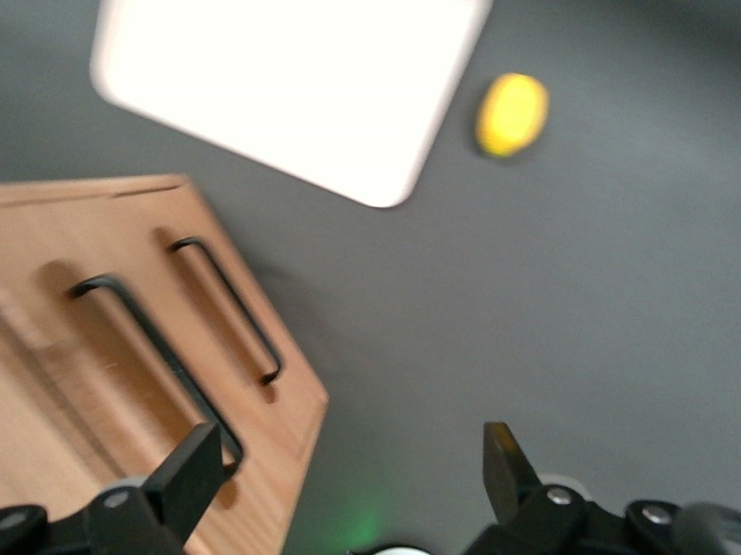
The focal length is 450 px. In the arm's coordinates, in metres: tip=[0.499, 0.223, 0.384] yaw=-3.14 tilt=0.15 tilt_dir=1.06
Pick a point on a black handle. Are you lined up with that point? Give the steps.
Black handle: pixel (109, 282)
Spot straight below the gripper: (394, 236)
Offset right in the picture: about -0.175 m
Offset up in the picture: about 0.017 m (as if seen from straight overhead; perspective puts the point's pixel below the landing spot)
Picture right, in the arm's axes = (cos(yaw), sin(yaw)) = (cos(-3.14), sin(-3.14)) = (-1.000, -0.002)
Picture up, in the arm's axes = (-sin(yaw), cos(yaw)) = (0.002, -1.000)
Move = offset right * picture right + offset up * picture up = -0.175 * (-1.000, -0.002) + 0.017 * (0.002, -1.000) = (0.175, -0.017) m
Target = tip + move = (0.499, 0.223) + (0.175, -0.017) = (0.674, 0.206) m
Distance to move = sqrt(0.175^2 + (-0.017)^2) = 0.176 m
Lined up (within 0.02 m)? 0.176 >= 0.02, so no
